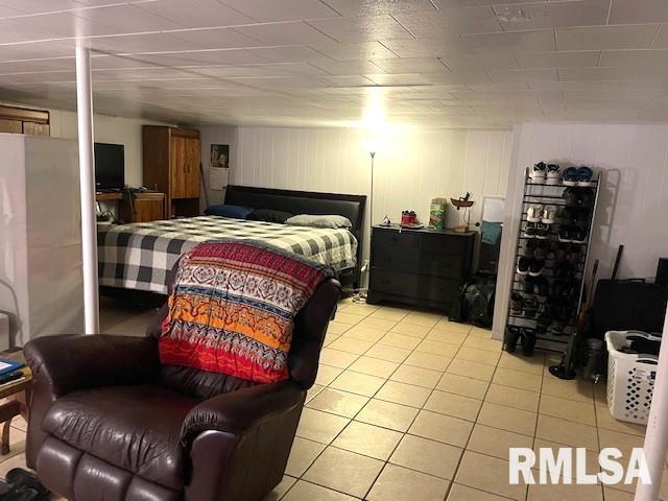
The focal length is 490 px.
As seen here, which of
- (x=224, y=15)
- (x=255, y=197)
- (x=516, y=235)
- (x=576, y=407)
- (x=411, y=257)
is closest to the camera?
(x=224, y=15)

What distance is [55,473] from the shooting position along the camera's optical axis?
1.88m

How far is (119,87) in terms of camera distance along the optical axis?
3.64 meters

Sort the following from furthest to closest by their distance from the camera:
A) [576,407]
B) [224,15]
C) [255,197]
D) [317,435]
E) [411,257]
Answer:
[255,197], [411,257], [576,407], [317,435], [224,15]

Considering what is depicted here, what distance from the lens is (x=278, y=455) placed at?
2092mm

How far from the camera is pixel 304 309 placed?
215cm

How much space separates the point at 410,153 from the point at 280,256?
12.4ft

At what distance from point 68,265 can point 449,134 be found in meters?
3.99

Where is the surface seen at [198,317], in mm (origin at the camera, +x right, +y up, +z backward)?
(-620, -309, -2266)

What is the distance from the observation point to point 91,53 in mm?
2533

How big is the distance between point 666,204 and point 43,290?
4.68m

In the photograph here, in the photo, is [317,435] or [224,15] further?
[317,435]

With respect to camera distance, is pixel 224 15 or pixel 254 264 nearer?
pixel 224 15

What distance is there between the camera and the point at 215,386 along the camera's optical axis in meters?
2.19

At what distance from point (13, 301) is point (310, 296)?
2414 mm

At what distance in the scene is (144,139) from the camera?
639 centimetres

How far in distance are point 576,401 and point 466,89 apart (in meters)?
2.18

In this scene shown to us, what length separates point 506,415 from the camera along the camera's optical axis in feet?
10.1

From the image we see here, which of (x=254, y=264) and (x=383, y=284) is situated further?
(x=383, y=284)

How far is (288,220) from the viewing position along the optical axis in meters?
5.90

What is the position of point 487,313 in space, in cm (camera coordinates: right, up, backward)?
(150, -61, -480)

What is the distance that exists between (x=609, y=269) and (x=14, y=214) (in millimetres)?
4503

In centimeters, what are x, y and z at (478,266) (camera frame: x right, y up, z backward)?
(159, -18, -544)
